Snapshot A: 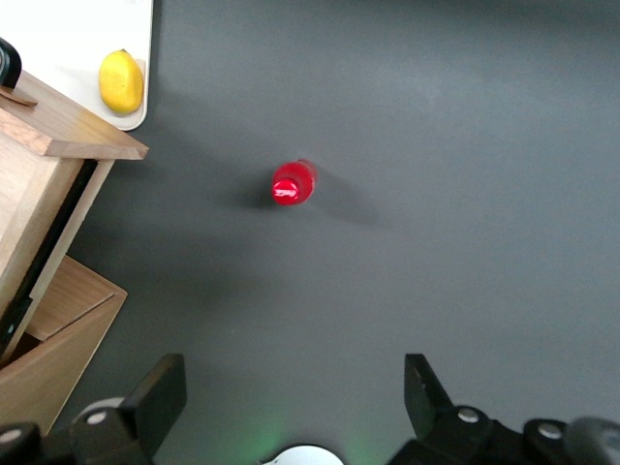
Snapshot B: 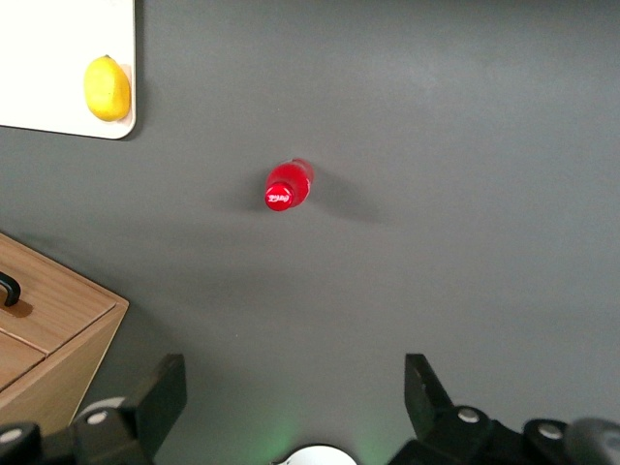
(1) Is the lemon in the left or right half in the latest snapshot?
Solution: left
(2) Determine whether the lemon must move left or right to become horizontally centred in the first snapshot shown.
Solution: right
